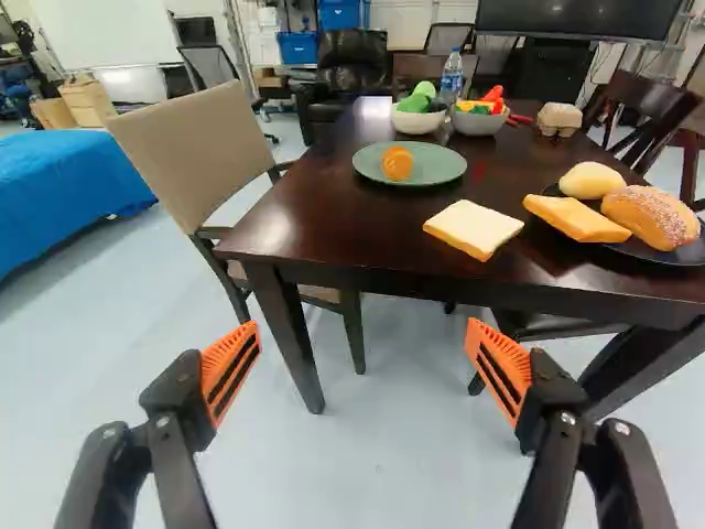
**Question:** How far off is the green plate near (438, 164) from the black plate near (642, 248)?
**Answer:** About 38.7 cm, straight-line.

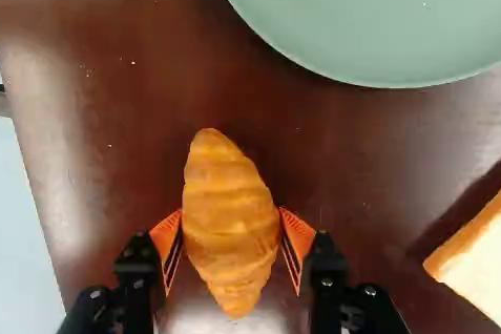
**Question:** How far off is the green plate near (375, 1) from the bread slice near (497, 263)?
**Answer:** About 19.4 cm, straight-line.

